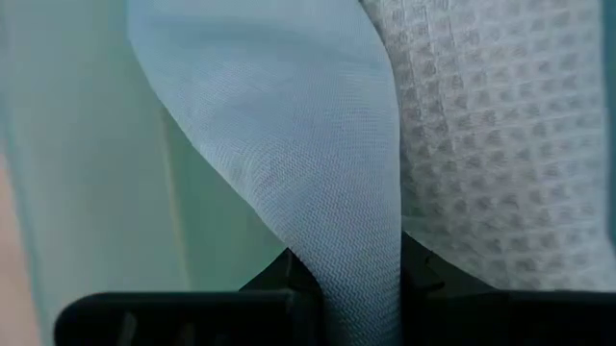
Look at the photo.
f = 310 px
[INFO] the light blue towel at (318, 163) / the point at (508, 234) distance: 6 centimeters
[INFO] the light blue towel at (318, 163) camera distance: 8 centimeters
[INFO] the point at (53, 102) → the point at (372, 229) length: 15 centimeters
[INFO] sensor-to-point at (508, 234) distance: 10 centimeters
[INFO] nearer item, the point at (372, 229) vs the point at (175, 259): The point at (372, 229)
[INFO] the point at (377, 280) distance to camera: 7 centimeters
